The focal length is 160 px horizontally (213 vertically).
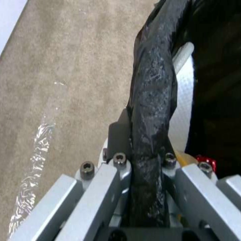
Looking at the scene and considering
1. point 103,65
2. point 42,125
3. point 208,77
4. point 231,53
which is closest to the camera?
point 231,53

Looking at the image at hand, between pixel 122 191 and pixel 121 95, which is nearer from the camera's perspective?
pixel 122 191

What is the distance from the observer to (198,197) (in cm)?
7.4

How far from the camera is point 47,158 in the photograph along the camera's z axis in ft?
1.62

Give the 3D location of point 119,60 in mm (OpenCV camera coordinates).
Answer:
(-7, -190, 694)

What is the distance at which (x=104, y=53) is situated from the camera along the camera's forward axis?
691mm

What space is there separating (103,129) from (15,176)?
282 mm

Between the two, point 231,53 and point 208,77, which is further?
point 208,77

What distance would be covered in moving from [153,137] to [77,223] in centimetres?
5.4

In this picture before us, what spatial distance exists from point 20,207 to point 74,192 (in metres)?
0.46

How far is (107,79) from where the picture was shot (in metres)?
0.65

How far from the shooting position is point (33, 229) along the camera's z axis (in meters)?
0.06

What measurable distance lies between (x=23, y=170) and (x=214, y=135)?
1.600ft

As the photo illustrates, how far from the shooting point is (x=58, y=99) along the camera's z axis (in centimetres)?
56.9

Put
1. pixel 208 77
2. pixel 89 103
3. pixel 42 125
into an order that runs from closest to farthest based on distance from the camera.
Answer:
1. pixel 208 77
2. pixel 42 125
3. pixel 89 103

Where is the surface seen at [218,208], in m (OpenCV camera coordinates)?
(0.039, 0.026, 0.065)

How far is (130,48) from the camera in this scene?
0.73m

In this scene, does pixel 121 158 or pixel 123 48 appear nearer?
pixel 121 158

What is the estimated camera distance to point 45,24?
0.68 meters

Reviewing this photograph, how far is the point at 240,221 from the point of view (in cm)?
6.1

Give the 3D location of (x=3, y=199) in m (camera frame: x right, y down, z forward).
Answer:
(-0.315, 0.160, 0.430)

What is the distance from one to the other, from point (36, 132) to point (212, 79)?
0.50 metres

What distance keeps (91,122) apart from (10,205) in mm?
290
